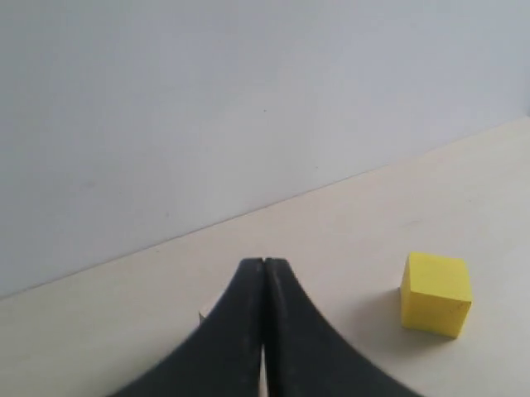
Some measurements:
> You're looking through the wrist camera. How would you move to aim straight at the yellow cube, in m?
Right 0.177m / down 0.191m.
> Is the yellow cube beyond where the jaws end up after a 0.54m advance along their pointing direction? (Y/N)
N.
